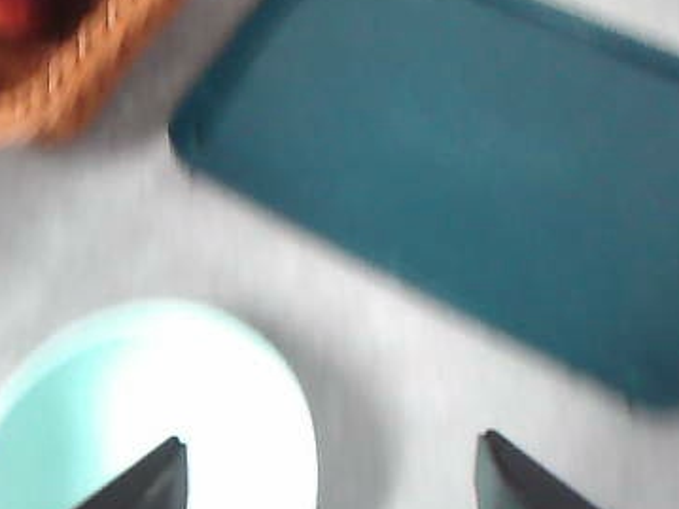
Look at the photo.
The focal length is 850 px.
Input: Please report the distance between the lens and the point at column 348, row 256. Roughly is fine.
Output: 37 cm.
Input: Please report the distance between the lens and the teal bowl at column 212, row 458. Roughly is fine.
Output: 34 cm.
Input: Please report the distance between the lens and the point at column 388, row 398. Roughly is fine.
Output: 35 cm.
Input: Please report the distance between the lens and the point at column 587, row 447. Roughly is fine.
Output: 33 cm.
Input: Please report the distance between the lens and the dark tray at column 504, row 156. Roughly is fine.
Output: 38 cm.
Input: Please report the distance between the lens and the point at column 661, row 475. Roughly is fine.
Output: 33 cm.
